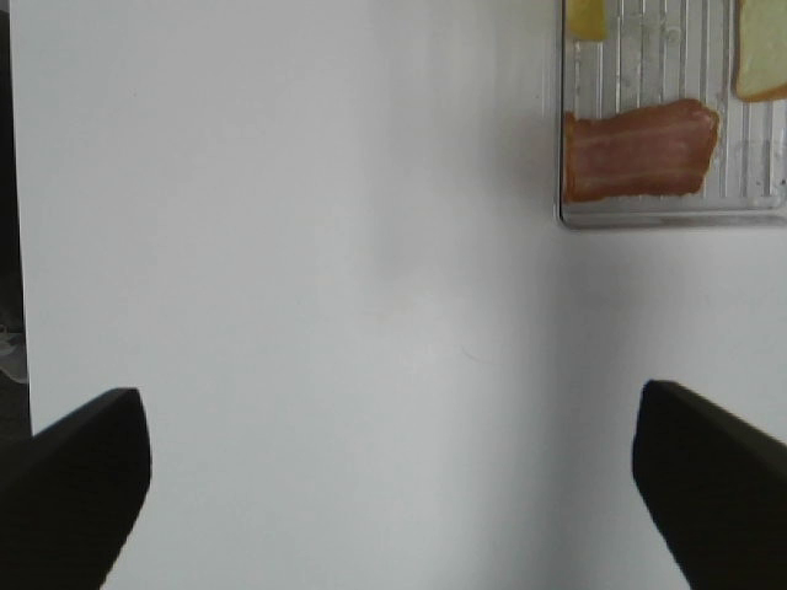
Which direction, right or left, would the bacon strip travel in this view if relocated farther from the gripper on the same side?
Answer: right
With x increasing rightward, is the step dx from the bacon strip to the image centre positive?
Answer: no
